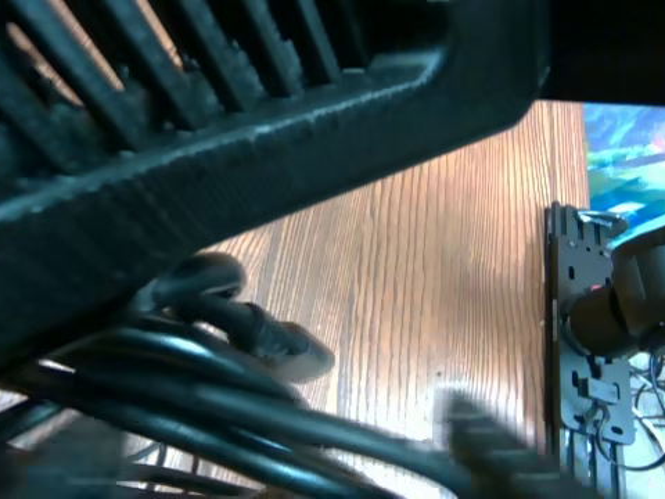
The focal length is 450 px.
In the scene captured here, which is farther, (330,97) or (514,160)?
(514,160)

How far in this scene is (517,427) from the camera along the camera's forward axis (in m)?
0.425

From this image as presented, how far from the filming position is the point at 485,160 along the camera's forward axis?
56.4 centimetres

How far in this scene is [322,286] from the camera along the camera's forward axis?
1.450 ft

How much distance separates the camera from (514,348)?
460mm

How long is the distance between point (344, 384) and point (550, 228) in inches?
11.80

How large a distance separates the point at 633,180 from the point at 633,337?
84.1 centimetres

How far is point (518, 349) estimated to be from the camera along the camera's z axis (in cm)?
46.0

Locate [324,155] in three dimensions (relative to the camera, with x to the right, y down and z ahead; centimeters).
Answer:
(-0.1, -0.9, 4.3)

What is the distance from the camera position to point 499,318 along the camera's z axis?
0.471 meters

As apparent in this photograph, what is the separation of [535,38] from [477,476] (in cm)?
6.7

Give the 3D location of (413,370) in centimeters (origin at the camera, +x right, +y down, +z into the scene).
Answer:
(7.4, 11.3, 42.6)

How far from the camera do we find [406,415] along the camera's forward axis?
0.406m

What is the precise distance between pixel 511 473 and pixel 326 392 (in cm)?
34.8

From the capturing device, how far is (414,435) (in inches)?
15.72

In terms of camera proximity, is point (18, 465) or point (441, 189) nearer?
point (18, 465)

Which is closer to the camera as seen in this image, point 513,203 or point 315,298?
point 315,298

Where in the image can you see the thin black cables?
(204, 395)
